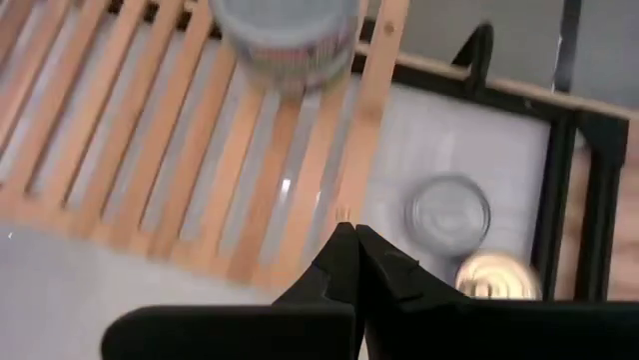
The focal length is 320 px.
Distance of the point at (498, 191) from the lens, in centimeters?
About 37 centimeters.

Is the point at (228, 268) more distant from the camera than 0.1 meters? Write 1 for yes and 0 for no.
1

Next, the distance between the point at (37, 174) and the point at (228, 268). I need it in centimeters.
About 15 centimeters.

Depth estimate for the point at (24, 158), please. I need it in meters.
About 0.21 meters.

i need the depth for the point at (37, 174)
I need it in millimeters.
About 222 millimeters.

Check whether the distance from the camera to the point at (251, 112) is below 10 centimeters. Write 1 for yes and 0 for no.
0

